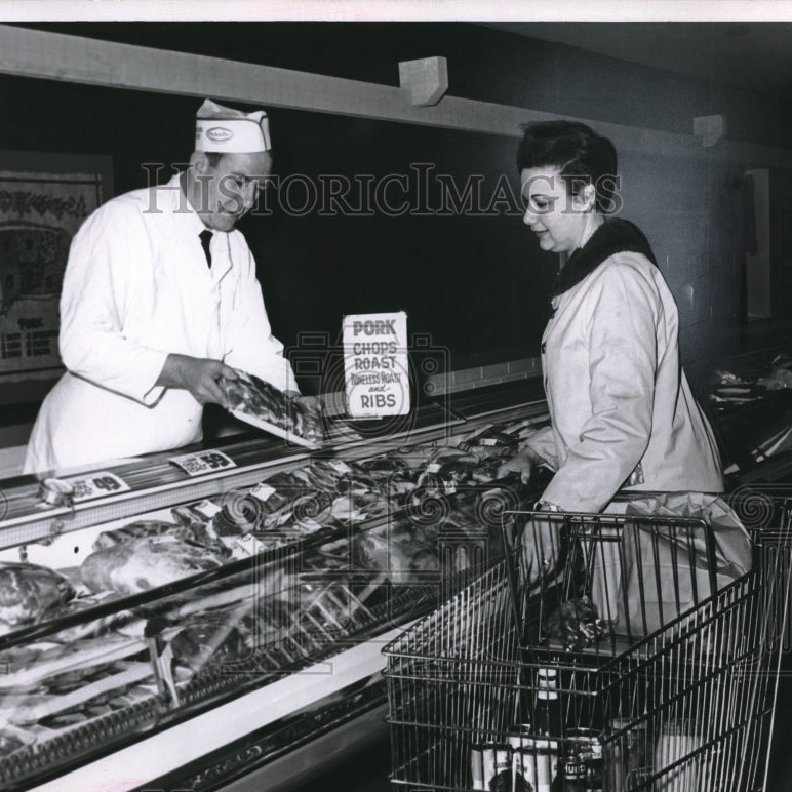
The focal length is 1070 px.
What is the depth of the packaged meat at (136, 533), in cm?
261.7
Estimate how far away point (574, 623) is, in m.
2.715
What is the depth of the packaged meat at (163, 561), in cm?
255.1
